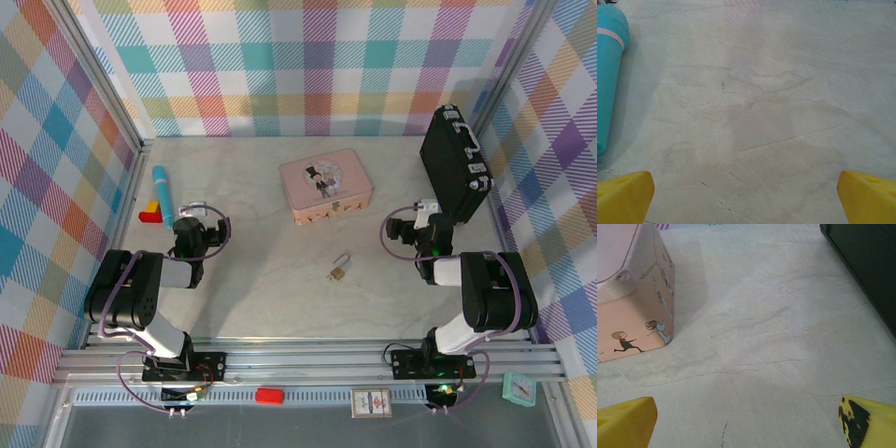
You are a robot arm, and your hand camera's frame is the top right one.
Operator: In a straight line, how far is the teal cylinder near (608,69) from the fingertips? A rough figure will do.
Robot: About 18 centimeters.
